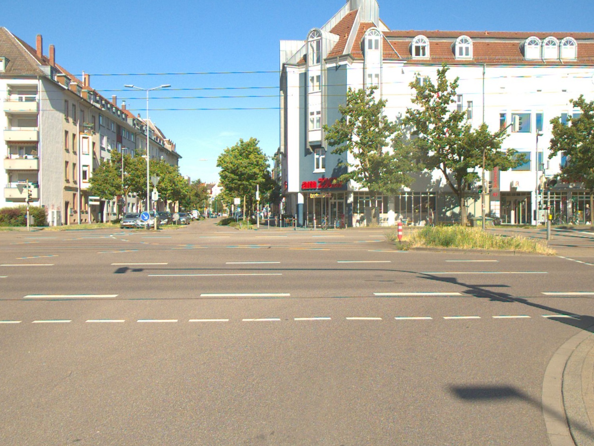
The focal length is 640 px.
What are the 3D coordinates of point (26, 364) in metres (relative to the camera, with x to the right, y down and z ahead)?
(-2.65, 1.32, 6.25)

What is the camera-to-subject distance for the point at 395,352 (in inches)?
266

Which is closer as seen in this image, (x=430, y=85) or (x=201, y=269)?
(x=201, y=269)

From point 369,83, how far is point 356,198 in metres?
11.5

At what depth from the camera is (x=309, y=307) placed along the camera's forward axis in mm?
9507

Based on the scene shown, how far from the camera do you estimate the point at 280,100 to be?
5882 cm

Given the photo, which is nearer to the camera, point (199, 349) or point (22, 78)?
point (199, 349)

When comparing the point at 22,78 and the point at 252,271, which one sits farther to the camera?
the point at 22,78

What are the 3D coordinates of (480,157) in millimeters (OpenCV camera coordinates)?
(14781, -5068, 51200)

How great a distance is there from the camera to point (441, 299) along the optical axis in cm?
1034

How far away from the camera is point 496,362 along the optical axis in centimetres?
632

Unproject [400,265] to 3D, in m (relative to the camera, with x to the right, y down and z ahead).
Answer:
(2.63, 1.02, 16.09)

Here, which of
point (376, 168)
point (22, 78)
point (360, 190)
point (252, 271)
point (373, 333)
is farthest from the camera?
point (22, 78)

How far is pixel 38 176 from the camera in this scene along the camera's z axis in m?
63.2

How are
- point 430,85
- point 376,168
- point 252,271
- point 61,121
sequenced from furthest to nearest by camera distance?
point 61,121 → point 430,85 → point 376,168 → point 252,271

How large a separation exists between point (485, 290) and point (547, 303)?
1.62 metres

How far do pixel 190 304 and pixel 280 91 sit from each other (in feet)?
166

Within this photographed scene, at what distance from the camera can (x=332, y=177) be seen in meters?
54.8

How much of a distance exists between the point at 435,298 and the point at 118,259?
36.3ft

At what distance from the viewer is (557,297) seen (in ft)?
34.5

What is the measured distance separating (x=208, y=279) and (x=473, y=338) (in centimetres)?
705

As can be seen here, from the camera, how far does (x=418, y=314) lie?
8.97 metres

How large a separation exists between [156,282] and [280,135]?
154ft
